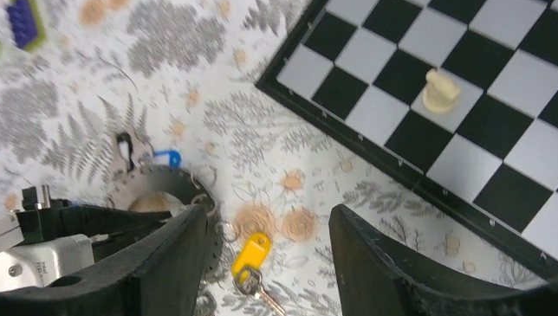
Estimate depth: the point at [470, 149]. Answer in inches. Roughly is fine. Maybe 11in.
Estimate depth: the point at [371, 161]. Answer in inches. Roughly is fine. Maybe 11in.
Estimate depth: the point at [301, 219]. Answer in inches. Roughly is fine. Maybe 13in.
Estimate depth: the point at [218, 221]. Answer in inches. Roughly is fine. Maybe 14in.
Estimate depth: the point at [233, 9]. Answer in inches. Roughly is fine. Maybe 15in.
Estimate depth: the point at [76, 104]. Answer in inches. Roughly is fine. Maybe 17in.
